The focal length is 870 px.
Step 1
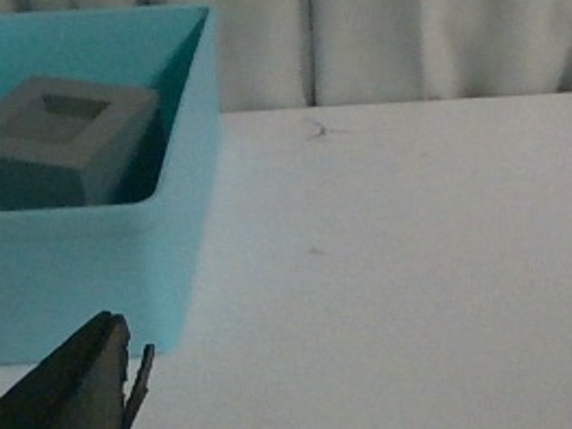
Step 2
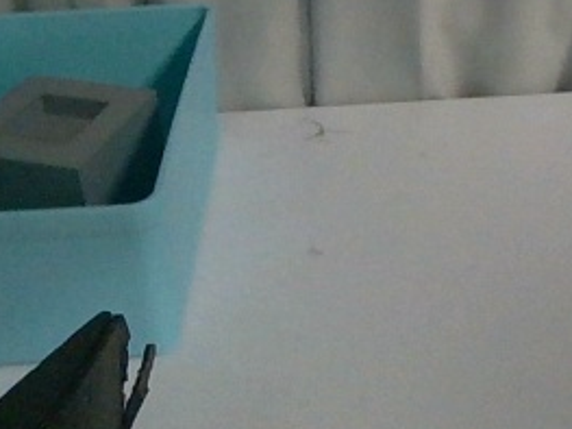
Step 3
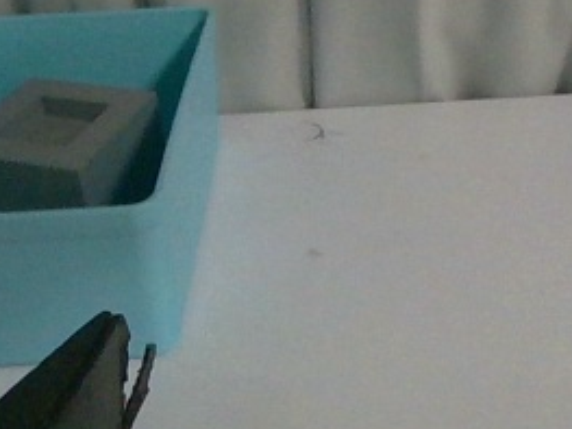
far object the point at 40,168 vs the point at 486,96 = point at 486,96
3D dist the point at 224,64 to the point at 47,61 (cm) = 12.8
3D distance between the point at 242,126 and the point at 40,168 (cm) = 21.7
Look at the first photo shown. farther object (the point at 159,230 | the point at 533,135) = point at 533,135
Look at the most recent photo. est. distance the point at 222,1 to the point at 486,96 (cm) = 22.5
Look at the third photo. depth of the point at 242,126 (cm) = 67.5
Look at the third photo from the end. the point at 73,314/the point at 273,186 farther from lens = point at 273,186
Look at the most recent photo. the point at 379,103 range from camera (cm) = 68.6
